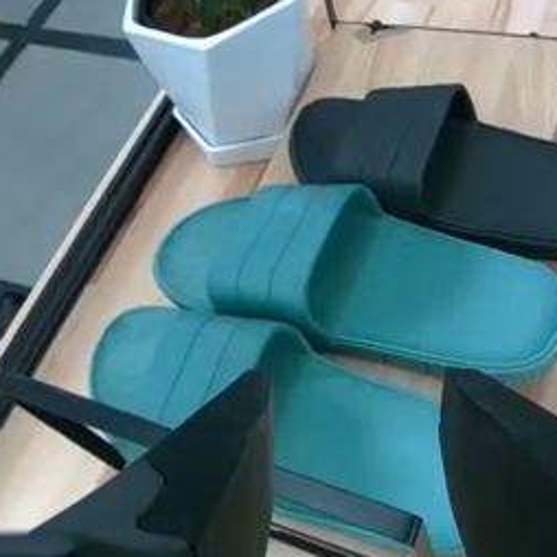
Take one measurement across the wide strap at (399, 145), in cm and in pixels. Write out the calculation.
Real size ~ 8.0 cm
Edge pixels: (374, 192), (431, 86)
Apparent size = sqrt((431 - 374)**2 + (192 - 86)**2) = 120 px
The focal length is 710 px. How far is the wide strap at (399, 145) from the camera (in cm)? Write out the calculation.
Depth = focal length * real size / apparent size = 710 * 8.0 / 120 = 47.3 cm
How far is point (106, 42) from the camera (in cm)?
206.8
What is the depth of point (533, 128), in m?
0.51
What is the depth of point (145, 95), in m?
1.91
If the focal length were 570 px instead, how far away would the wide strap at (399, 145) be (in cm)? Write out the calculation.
Depth = focal length * real size / apparent size = 570 * 8.0 / 120 = 38.0 cm
